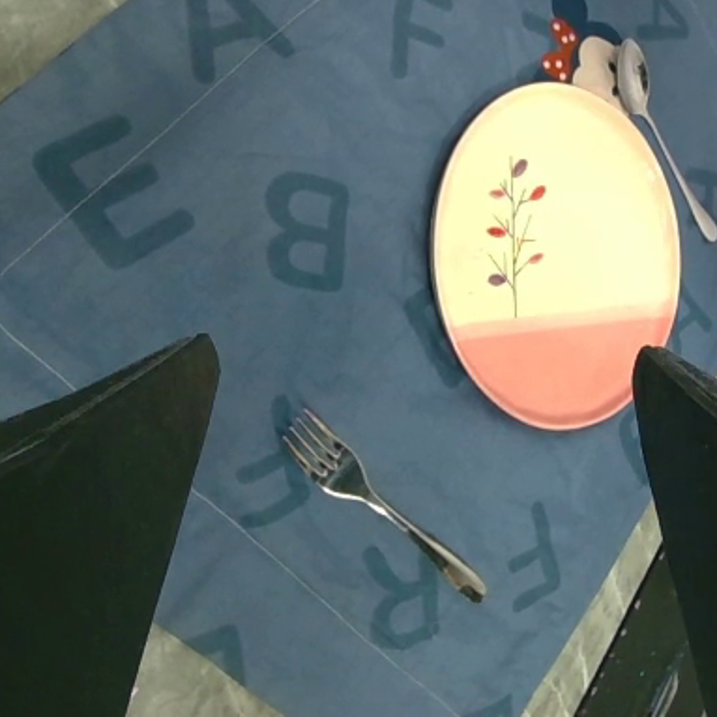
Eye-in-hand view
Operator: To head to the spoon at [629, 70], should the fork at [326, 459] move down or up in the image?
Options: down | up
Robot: up
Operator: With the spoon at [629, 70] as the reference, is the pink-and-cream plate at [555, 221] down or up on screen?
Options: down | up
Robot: down
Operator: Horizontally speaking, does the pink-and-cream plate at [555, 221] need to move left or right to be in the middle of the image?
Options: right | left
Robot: left
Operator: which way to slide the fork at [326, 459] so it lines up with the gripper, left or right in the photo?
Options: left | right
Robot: right
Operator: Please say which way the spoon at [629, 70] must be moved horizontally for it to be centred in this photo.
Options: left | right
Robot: left
